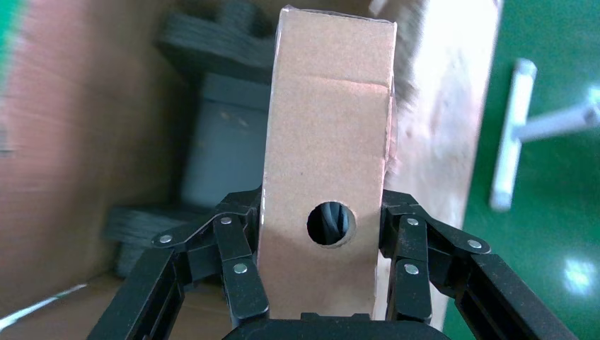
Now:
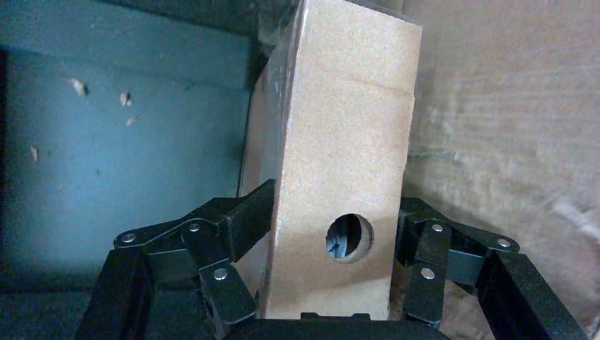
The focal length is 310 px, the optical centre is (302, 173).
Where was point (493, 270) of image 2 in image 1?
on the gripper
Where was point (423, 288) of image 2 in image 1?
on the gripper
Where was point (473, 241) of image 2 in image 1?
on the gripper
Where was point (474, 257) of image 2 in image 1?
on the gripper
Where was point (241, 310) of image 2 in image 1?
on the gripper
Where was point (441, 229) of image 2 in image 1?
on the gripper
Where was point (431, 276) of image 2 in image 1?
on the gripper
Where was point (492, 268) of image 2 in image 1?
on the gripper
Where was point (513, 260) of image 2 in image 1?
on the gripper
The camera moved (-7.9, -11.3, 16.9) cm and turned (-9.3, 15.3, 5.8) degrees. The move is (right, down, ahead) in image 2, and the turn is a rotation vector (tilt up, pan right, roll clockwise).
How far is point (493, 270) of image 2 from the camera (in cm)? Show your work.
Match in image 1: it moves with the camera, so can't triangulate
Estimated depth ≈ 9.8 cm
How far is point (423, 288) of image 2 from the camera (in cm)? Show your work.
Match in image 1: it moves with the camera, so can't triangulate
Estimated depth ≈ 8.3 cm
